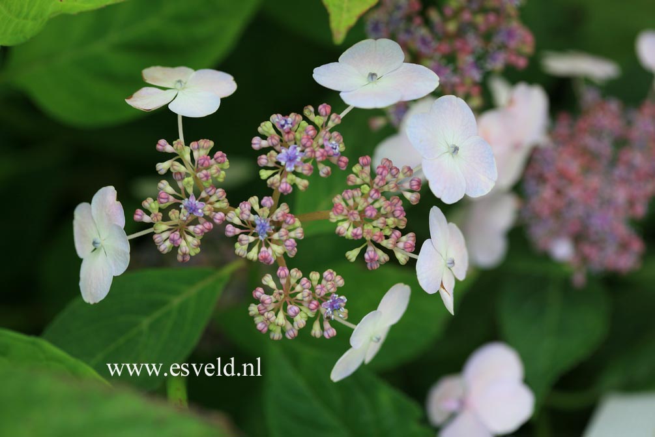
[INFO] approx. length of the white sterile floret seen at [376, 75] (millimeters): 27
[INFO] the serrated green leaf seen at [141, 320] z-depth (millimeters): 253
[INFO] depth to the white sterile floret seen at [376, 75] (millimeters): 228
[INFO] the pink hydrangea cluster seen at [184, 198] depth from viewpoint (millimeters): 222
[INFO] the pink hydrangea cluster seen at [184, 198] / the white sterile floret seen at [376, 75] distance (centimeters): 5.1
